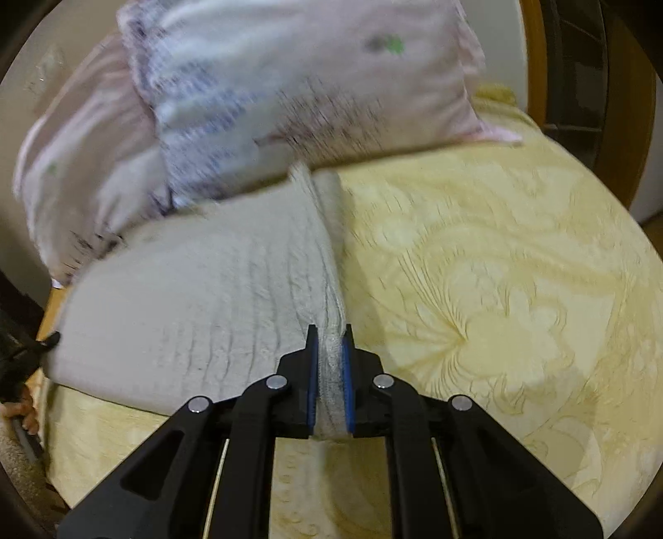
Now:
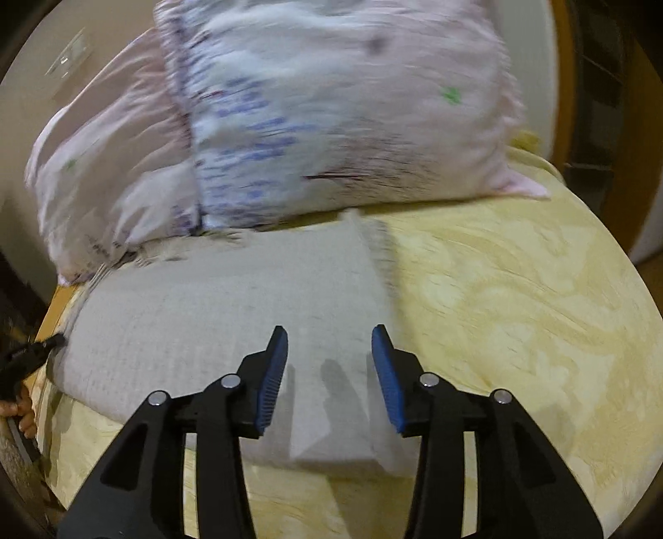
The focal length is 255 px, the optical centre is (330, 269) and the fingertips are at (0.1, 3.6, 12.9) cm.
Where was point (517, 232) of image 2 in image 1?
[485, 174]
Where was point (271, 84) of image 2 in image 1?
[220, 62]
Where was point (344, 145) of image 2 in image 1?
[289, 107]
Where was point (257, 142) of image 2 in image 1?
[211, 118]
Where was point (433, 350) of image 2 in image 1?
[387, 294]
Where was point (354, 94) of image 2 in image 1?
[294, 58]
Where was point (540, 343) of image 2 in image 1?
[516, 282]
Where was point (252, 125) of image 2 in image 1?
[206, 103]
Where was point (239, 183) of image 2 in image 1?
[199, 158]
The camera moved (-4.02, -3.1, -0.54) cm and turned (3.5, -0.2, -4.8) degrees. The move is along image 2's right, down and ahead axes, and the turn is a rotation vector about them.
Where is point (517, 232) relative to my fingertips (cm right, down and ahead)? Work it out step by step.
In image 1: (485, 174)
Lens distortion: too large to triangulate
Estimated depth ~ 23.0 cm
Right of the camera ~ 21.2 cm
Down from the camera ~ -4.3 cm
Offset = (right, down, depth) - fingertips = (21.2, -4.3, 23.0) - (0.1, 3.6, 12.9) = (21.1, -7.9, 10.1) cm
Between the fingers? no
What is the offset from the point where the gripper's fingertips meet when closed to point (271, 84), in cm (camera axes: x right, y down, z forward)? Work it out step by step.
In image 1: (220, 62)
Lens distortion: too large to triangulate
Estimated depth ~ 20.6 cm
Right of the camera ~ -6.1 cm
Down from the camera ~ -19.1 cm
Offset = (right, down, depth) - fingertips = (-6.1, -19.1, 20.6) - (0.1, 3.6, 12.9) = (-6.2, -22.7, 7.7) cm
Between the fingers? no
